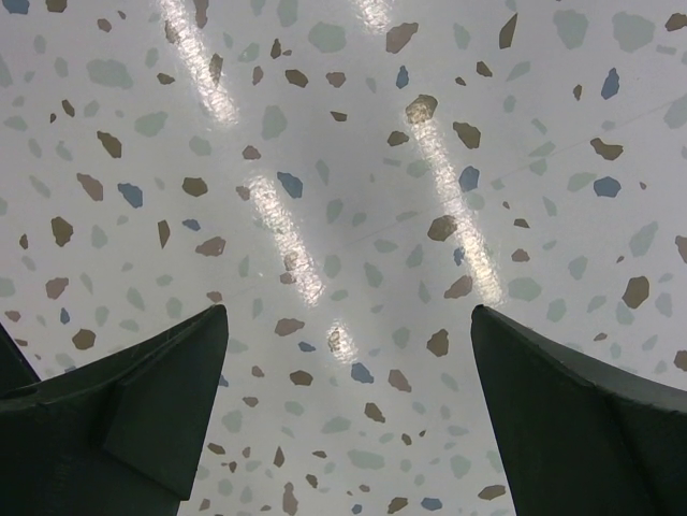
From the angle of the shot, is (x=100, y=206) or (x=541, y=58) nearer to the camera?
(x=541, y=58)

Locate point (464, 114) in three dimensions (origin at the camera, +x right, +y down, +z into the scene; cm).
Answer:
(6.5, -8.6, 24.2)

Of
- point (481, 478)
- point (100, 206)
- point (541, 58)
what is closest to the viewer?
point (541, 58)

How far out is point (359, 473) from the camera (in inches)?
12.31

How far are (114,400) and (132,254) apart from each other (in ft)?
0.736

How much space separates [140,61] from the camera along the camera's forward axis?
245 mm

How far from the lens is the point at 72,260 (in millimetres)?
280

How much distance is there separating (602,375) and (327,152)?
7.83 inches

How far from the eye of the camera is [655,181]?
245 millimetres

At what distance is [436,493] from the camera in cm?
31.4

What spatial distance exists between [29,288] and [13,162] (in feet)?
0.277

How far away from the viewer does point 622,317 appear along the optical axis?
26.9 cm

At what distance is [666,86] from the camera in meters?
0.232

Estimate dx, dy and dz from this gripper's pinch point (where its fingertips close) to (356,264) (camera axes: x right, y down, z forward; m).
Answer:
(0.004, -0.018, 0.120)

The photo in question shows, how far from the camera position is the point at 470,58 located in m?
0.234

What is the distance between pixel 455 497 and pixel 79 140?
0.356 meters

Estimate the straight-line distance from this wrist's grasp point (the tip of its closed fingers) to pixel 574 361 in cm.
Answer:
7.5

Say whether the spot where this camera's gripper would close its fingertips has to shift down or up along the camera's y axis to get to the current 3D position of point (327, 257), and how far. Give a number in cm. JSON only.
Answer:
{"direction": "up", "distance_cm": 2.2}

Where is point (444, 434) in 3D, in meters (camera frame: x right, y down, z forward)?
(0.066, 0.121, 0.300)

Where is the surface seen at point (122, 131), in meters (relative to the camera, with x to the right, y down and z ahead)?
(-0.140, -0.081, 0.256)

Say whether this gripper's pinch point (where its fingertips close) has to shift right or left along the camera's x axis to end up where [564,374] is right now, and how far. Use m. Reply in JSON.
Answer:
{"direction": "right", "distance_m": 0.046}

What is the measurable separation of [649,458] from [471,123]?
0.214 metres

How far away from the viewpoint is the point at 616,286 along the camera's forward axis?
0.864 feet

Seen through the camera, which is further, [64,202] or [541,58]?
[64,202]

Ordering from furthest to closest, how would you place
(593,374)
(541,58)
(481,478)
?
(481,478)
(541,58)
(593,374)

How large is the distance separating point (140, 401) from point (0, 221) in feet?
0.893

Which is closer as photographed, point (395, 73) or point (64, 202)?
point (395, 73)
